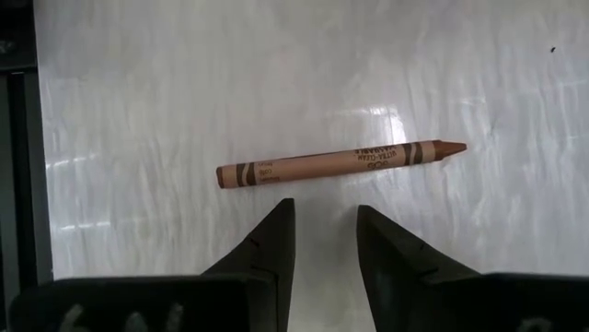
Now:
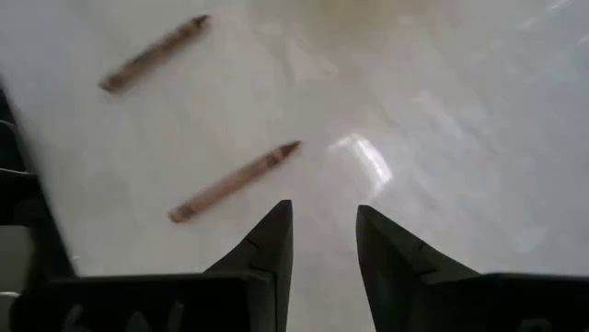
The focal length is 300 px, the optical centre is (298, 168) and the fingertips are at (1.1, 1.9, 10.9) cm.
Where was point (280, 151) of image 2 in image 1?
[433, 147]
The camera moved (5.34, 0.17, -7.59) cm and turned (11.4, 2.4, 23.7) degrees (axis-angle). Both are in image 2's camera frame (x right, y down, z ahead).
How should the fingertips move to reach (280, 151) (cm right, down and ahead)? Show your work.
In image 1: (433, 147)
Lens distortion: small
Without the rotation = (433, 147) rotated by (-11.4, -2.4, -23.7) degrees = (410, 156)
Disparity in x = 410 - 280 = 130 px
Pixels from centre = 410 - 298 = 112 px
Depth = (focal length × move right - pixels from centre × move ahead) / disparity = (300 × 5.34 - 112 × (-7.59)) / 130 = (1602 - (-850.08)) / 130 = 2452.08 / 130 = 18.9 cm
Right of the camera = (x - centre x) × depth / focal length = (280 - 298) × 18.9 / 300 = -1.1 cm
Down from the camera = (y - centre y) × depth / focal length = (151 - 168) × 18.9 / 300 = -1.1 cm
From the fingertips = (right, down, depth) - fingertips = (-1.1, -1.1, 18.9) - (1.1, 1.9, 10.9) = (-2.2, -3.0, 8.0) cm
Is that point where the fingertips would close? no
